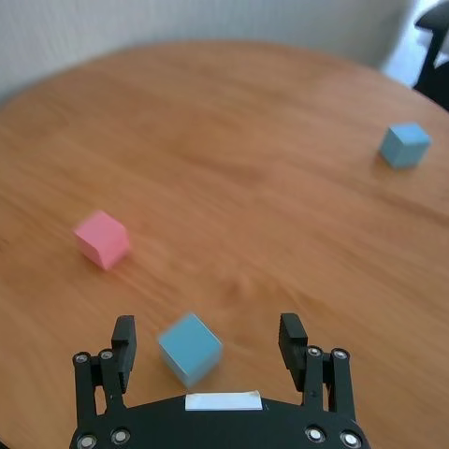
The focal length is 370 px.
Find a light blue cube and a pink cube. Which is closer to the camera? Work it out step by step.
Light blue cube: pixel (192, 350), depth ≈ 23.1 cm
Pink cube: pixel (102, 238), depth ≈ 29.3 cm
Compare the depths: 23.1 < 29.3
Answer: light blue cube
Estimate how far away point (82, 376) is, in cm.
13.6
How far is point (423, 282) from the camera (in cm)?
29.3
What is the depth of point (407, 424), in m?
0.23
